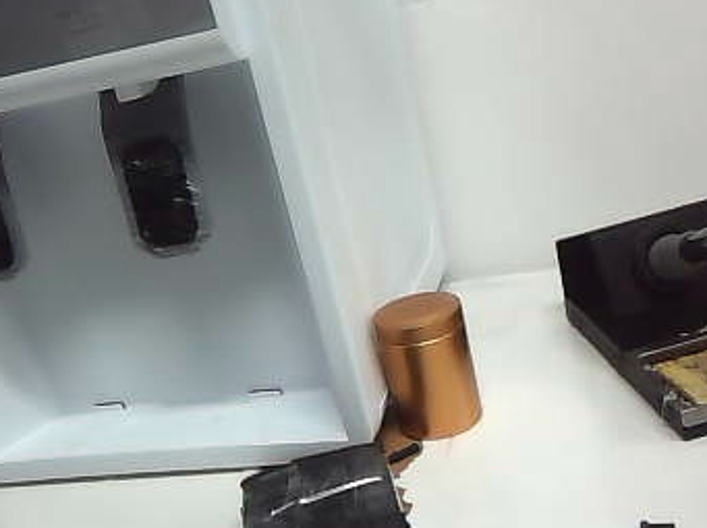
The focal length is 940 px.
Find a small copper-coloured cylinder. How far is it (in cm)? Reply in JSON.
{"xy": [417, 326], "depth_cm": 45.4}
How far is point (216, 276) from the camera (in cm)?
49.4
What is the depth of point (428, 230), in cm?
61.8
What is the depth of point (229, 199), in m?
0.465
